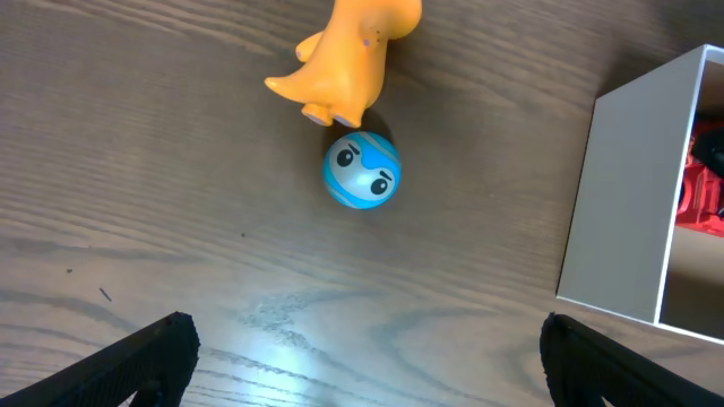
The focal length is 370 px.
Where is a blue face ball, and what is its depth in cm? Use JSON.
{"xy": [363, 167], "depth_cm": 25.2}
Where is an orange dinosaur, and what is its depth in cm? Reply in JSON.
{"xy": [335, 84], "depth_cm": 25.9}
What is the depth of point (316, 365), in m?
0.300
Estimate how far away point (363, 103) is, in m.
0.269
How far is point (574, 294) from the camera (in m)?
0.295
